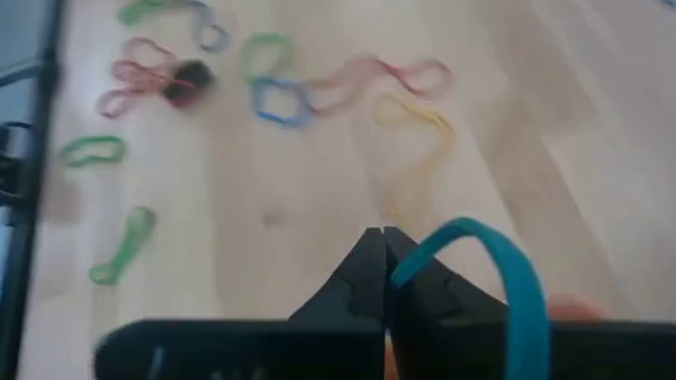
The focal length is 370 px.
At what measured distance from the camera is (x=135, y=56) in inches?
16.58

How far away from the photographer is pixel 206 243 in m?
0.315

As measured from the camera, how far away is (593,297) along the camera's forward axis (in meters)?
0.239

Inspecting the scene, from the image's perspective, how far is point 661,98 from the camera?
0.903 feet

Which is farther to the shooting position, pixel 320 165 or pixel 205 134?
pixel 205 134

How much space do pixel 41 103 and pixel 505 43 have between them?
506 mm

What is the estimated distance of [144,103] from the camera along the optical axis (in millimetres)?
390

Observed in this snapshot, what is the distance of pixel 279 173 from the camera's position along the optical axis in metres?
0.324

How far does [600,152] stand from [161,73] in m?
0.424

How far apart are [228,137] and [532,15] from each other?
30.2 cm

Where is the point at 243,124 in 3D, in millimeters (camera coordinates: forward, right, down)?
(352, -91, -63)

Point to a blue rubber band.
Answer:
(493, 283)

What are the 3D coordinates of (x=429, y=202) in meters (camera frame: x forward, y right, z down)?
(0.286, 0.071, 0.010)

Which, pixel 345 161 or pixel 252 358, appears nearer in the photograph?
pixel 252 358

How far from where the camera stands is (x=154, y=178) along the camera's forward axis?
1.154 feet

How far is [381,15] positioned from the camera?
36.4 centimetres

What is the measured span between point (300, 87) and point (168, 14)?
8.64 inches

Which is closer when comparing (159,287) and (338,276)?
(338,276)
